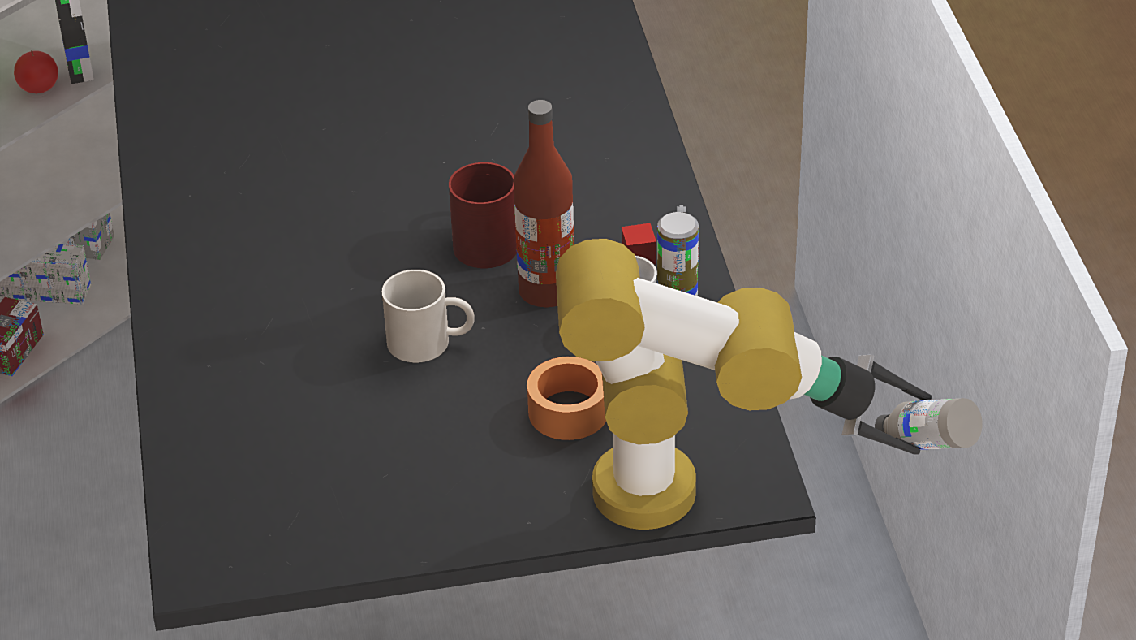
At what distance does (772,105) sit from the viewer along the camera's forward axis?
501.4cm

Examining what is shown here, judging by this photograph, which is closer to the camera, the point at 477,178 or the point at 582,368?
the point at 582,368

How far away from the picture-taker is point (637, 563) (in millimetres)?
4090

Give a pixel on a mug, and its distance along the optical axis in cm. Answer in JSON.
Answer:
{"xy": [483, 214], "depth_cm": 331.7}

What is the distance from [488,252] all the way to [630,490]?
1.633 ft

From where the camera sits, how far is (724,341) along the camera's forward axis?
9.222 ft

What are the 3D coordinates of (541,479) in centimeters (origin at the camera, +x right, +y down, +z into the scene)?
(-3.2, 19.6, 307.6)

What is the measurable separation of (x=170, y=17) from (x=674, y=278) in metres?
1.034

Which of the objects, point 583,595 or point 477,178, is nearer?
point 477,178

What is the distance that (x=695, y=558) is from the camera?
409.5 cm

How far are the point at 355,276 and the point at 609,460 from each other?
52.1 centimetres

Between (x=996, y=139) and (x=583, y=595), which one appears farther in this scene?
(x=583, y=595)

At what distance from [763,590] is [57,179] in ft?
4.827

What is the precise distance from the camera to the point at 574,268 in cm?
282.5

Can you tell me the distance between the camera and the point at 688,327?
9.217 feet

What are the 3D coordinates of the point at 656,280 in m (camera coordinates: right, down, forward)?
(0.118, -0.053, 3.352)

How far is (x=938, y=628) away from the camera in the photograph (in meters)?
3.886

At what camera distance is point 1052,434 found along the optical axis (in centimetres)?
317.3
